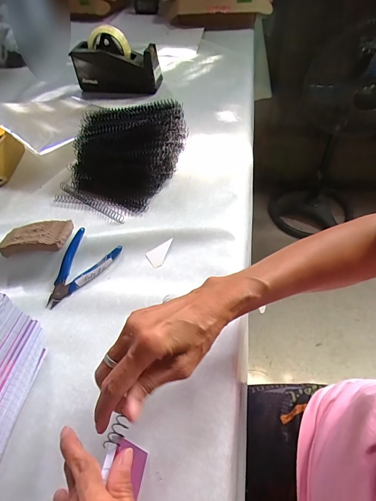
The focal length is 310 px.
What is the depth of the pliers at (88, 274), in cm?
42.6
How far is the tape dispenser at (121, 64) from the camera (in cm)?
77.5
